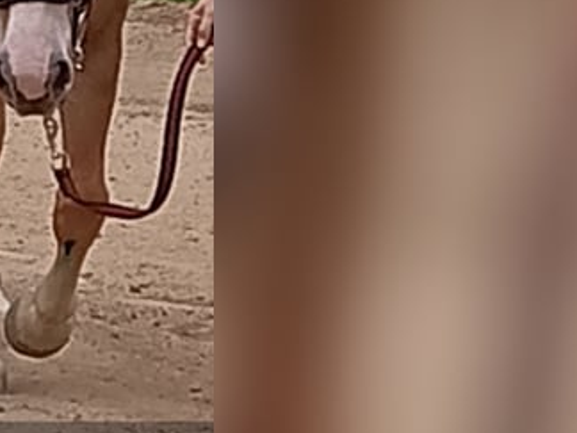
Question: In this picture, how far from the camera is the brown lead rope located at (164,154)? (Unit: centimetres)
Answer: Roughly 439 centimetres.

